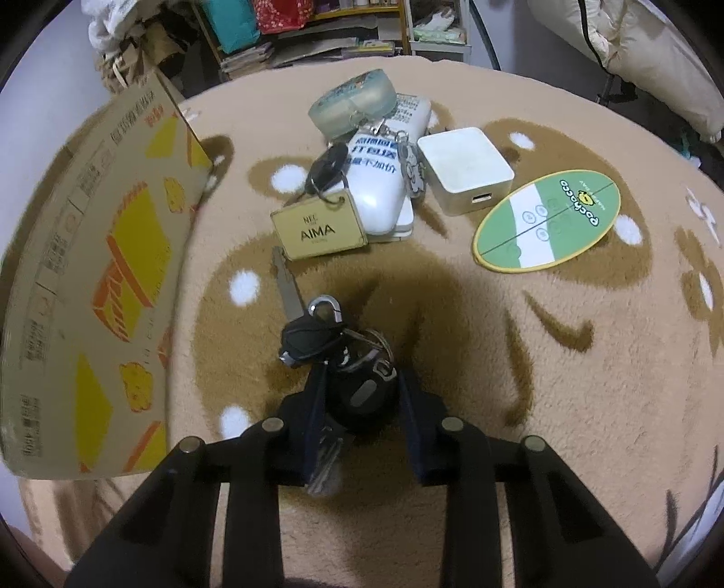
Guess how far the gold AIMA tag at (319, 231) is from the lens. 5.4in.
is the patterned rug at (566, 407) closer than 7in to the camera
(yes/no) Yes.
Who's closer to the camera, the surface at (243, 207) or the white charger block at (466, 170)? The white charger block at (466, 170).
In this picture, how far from the camera is the pale green case at (351, 103)? 5.3in.
Where along the depth axis is the surface at (483, 81), counting from the camera? 8.3in.
In this picture, how far from the camera is the green oval card at (548, 215)? 5.2in.
